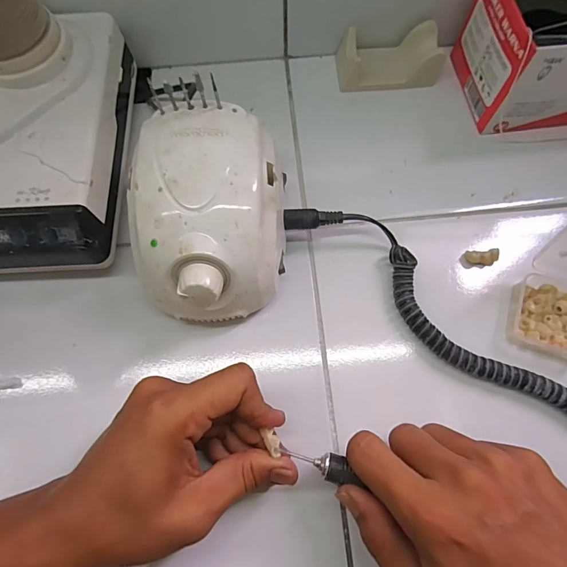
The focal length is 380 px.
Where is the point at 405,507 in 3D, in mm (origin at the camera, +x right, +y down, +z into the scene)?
(61, 111, 190)

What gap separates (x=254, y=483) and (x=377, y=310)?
0.492 ft

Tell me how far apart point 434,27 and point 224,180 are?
26.7 cm

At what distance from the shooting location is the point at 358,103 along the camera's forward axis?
14.25 inches

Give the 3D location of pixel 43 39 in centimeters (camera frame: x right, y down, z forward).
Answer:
(-16.4, -16.8, 26.1)

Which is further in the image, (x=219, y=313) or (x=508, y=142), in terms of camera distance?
(x=508, y=142)

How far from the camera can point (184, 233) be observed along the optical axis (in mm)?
237

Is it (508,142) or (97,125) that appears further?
(508,142)

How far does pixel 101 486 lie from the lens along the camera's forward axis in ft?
0.640

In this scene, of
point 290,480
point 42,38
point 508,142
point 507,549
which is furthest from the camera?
point 508,142

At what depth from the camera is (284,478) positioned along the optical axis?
0.227 meters

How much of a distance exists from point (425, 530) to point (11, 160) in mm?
337

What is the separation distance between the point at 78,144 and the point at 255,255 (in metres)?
0.150

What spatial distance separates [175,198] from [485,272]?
0.242m

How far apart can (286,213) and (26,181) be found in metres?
0.180

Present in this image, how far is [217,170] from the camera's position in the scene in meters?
0.242

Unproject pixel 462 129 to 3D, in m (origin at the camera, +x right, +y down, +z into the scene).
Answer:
(0.162, -0.139, 0.344)

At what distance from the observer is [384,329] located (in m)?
0.290

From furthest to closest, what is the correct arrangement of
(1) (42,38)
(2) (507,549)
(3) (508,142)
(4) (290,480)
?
(3) (508,142) > (1) (42,38) > (4) (290,480) > (2) (507,549)

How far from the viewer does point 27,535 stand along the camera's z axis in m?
0.194

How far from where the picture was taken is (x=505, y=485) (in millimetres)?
190

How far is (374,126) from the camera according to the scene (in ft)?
1.149

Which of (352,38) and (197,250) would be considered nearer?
(197,250)
